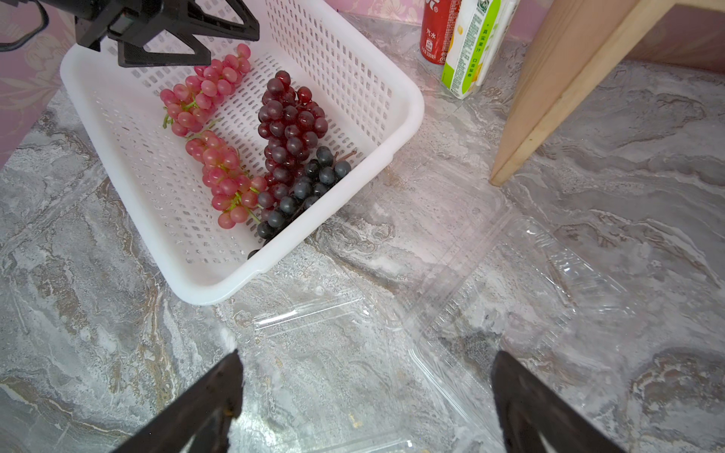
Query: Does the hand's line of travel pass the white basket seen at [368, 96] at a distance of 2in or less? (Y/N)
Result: N
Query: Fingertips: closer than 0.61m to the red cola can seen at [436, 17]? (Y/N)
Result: Y
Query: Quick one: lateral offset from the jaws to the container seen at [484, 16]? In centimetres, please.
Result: 11.7cm right
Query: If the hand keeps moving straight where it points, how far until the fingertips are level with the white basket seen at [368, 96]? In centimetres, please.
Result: 25.4cm
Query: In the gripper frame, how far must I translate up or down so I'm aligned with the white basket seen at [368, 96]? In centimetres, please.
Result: 7.8cm up
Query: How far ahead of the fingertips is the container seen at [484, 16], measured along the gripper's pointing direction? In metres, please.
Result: 0.244m
